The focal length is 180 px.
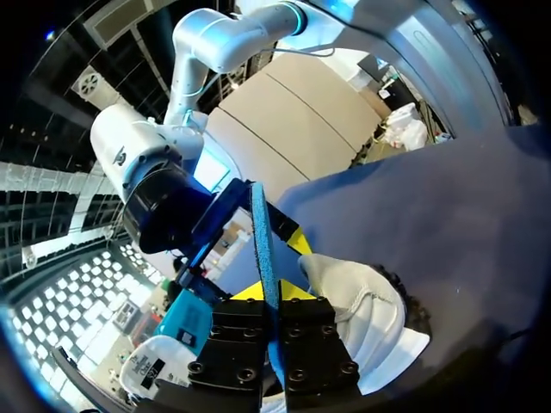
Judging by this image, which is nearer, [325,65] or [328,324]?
[328,324]

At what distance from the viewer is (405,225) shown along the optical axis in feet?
0.618

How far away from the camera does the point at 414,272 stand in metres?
0.138

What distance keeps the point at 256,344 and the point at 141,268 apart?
19.837 feet

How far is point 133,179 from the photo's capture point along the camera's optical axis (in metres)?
0.152

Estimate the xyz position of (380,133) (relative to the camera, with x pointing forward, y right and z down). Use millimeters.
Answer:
(2169, 1569, -1131)

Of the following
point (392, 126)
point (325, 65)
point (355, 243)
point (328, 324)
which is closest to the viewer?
point (328, 324)

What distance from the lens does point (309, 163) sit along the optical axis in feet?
7.208

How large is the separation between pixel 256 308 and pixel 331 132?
2517 millimetres

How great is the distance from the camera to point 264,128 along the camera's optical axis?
203.8 cm

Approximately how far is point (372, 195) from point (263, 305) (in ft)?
0.951

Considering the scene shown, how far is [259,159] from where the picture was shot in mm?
2082

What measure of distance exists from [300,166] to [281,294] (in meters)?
2.188

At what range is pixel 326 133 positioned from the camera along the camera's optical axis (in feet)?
7.203

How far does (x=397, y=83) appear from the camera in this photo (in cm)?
138.7

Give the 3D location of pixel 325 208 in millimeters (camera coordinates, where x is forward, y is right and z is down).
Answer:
(437, 125, -5)

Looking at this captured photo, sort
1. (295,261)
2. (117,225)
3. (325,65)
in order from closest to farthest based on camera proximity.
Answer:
1. (295,261)
2. (325,65)
3. (117,225)

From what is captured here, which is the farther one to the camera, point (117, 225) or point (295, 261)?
point (117, 225)

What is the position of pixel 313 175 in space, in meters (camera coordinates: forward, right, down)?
(2.224, 0.498, -0.438)

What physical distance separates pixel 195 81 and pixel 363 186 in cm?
49.0

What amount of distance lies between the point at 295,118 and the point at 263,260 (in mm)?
2349

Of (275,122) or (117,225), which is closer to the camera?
(275,122)

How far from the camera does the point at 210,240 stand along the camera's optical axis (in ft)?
0.559
